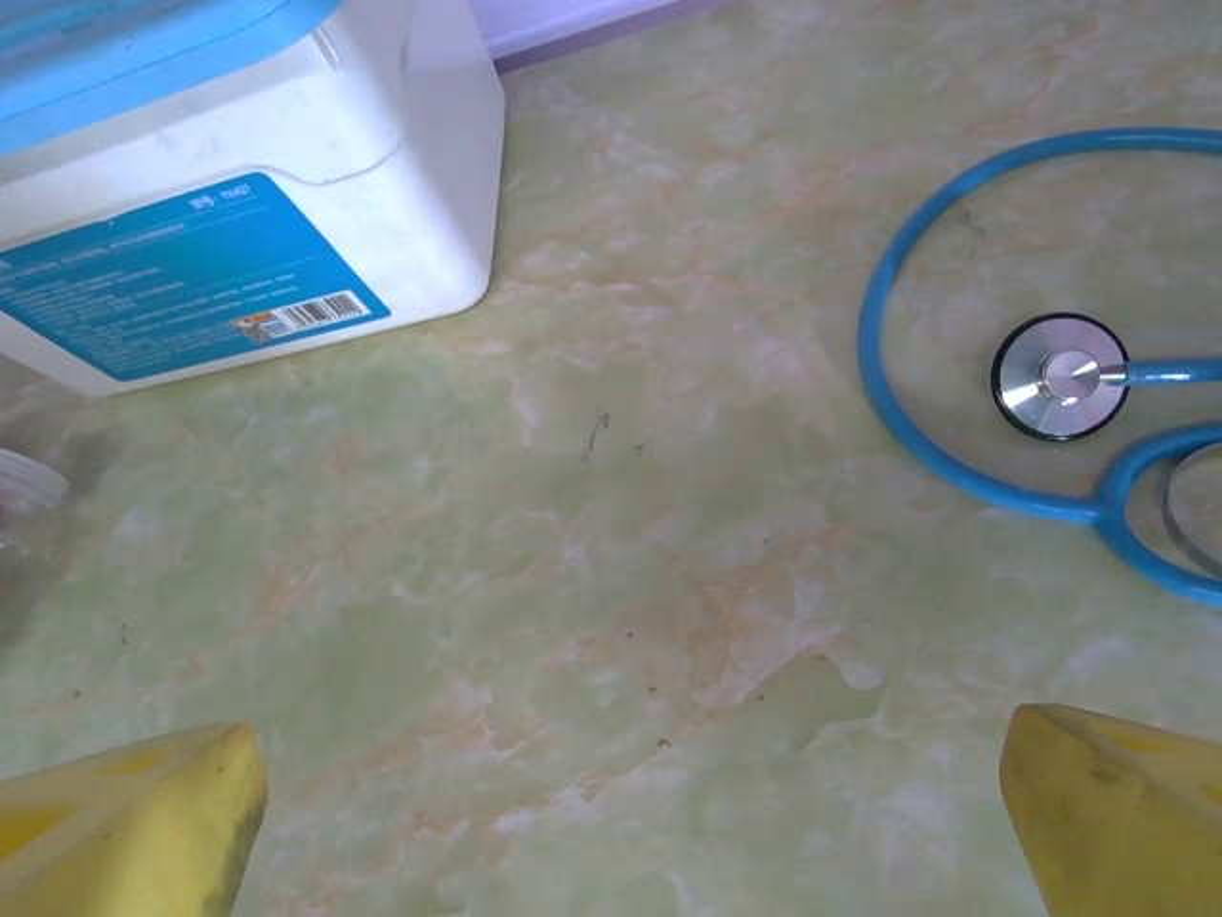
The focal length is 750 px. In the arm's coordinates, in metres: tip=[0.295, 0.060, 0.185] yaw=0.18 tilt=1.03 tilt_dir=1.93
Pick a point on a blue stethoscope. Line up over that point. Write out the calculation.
Blue stethoscope: at (1054, 373)
Going straight down, the gripper lands at: (794, 854)
Offset right in the image ≈ 0.114 m
Offset up in the image ≈ 0.143 m
Image right, in the arm's axes = (cos(yaw), sin(yaw)) = (cos(0.18), sin(0.18)) = (0.984, 0.179)
Image up, in the arm's axes = (-sin(yaw), cos(yaw)) = (-0.179, 0.984)
Move = offset right × image right + offset up × image up = 0.114 × (0.984, 0.179) + 0.143 × (-0.179, 0.984) = (0.087, 0.161) m
Goal = tip + move = (0.295, 0.060) + (0.087, 0.161) = (0.382, 0.221) m
Distance to move = √(0.087² + 0.161²) = 0.183 m
Lined up before moving (within 0.02 m)? 0.183 ≥ 0.02, so no
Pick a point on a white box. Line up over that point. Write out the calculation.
White box: at (249, 211)
Going straight down, the gripper lands at: (794, 854)
Offset right in the image ≈ -0.184 m
Offset up in the image ≈ 0.245 m
Image right, in the arm's axes = (cos(yaw), sin(yaw)) = (cos(0.18), sin(0.18)) = (0.984, 0.179)
Image up, in the arm's axes = (-sin(yaw), cos(yaw)) = (-0.179, 0.984)
Move = offset right × image right + offset up × image up = -0.184 × (0.984, 0.179) + 0.245 × (-0.179, 0.984) = (-0.225, 0.208) m
Goal = tip + move = (0.295, 0.060) + (-0.225, 0.208) = (0.070, 0.268) m
Distance to move = √((-0.225)² + 0.208²) = 0.306 m
Lined up before moving (within 0.02 m)? 0.306 ≥ 0.02, so no
